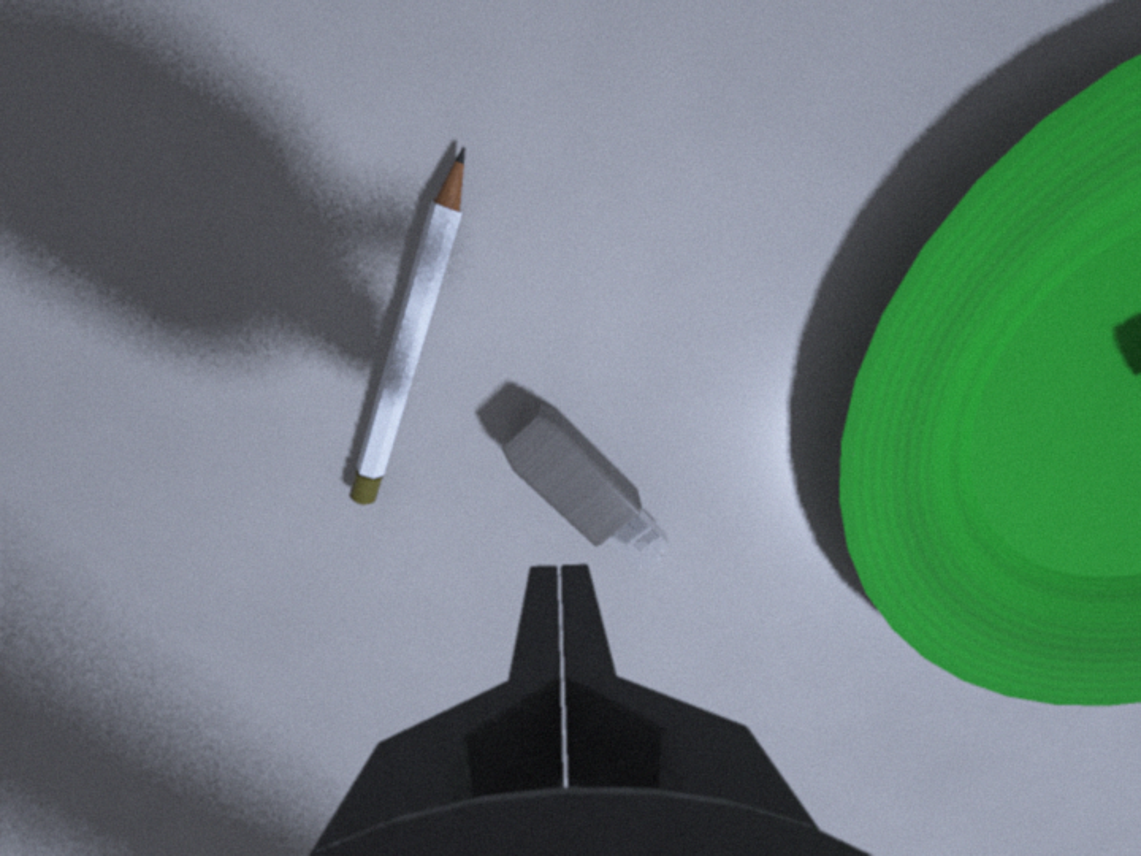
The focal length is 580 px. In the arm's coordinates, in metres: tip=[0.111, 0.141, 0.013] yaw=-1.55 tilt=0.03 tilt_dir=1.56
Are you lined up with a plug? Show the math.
Plug: at (582, 485)
Spot straight below the gripper: (562, 474)
Error right in the picture ≈ 0.006 m
Error up in the picture ≈ -0.003 m
Picture right, in the arm's axes = (cos(yaw), sin(yaw)) = (cos(-1.55), sin(-1.55)) = (0.021, -1.000)
Picture up, in the arm's axes = (-sin(yaw), cos(yaw)) = (1.000, 0.021)
Move = error right × picture right + error up × picture up = 0.006 × (0.021, -1.000) + (-0.003) × (1.000, 0.021) = (-0.003, -0.006) m
Goal = tip + move = (0.111, 0.141) + (-0.003, -0.006) = (0.108, 0.135) m
Distance to move = √((-0.003)² + (-0.006)²) = 0.007 m
Lined up (within 0.02 m)? 0.007 < 0.02, so yes
